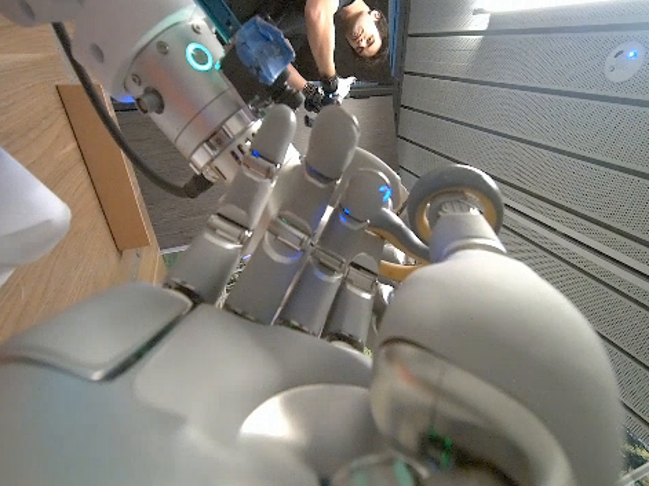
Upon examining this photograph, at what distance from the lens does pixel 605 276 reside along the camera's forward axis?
1.158 m

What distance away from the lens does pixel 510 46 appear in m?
1.378

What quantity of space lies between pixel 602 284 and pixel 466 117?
988mm

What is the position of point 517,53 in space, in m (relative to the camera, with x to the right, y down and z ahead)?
(0.860, -0.780, 1.355)

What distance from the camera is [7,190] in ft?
0.551

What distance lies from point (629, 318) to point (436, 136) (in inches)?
50.08

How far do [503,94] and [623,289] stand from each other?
3.029 ft

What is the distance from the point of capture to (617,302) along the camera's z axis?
44.63 inches

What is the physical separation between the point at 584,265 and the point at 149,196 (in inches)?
84.07

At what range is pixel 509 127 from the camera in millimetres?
1445

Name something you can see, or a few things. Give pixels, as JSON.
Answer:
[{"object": "scissor handle", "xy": [451, 204]}, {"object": "person", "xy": [357, 29]}]

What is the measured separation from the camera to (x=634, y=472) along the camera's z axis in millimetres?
478

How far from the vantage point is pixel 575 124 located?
118.3 cm

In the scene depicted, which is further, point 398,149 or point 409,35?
point 398,149

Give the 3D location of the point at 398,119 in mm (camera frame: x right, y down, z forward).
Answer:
(542, -826, 2219)

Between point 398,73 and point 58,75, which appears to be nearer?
point 58,75

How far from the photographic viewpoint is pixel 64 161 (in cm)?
43.3

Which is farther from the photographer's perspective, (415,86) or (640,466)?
(415,86)
